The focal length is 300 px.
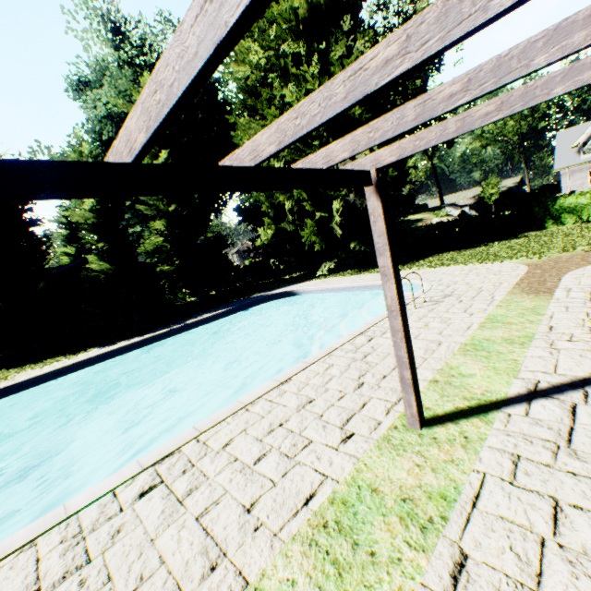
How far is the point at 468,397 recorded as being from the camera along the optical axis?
3.94 m

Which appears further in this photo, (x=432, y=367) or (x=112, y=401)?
(x=112, y=401)

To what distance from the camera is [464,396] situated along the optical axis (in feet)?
13.0

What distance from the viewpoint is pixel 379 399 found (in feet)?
14.3

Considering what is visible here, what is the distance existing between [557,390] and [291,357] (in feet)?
32.9

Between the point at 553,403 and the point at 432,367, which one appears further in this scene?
the point at 432,367

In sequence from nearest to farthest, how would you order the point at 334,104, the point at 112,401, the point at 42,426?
1. the point at 334,104
2. the point at 42,426
3. the point at 112,401

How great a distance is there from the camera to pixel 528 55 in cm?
154

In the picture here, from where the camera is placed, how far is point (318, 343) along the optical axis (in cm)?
1277

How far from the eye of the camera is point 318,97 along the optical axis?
157cm

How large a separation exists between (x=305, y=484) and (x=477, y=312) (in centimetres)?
597

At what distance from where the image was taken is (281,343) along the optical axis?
15.0 meters

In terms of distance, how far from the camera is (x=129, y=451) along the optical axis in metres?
9.21

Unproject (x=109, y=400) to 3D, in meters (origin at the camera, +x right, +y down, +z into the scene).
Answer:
(-7.72, 4.35, 12.27)

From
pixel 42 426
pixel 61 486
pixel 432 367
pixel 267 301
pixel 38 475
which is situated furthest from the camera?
pixel 267 301

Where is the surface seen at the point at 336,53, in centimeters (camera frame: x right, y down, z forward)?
(244, -1441, 1756)

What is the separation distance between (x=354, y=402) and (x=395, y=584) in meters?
2.41

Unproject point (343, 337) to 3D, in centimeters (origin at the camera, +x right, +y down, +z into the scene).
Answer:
(119, 103, 727)

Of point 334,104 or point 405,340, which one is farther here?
point 405,340

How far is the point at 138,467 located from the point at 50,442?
408 inches

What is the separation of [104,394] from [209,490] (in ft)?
37.2

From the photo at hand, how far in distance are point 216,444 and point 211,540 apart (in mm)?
1493

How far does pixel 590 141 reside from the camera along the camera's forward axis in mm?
36719
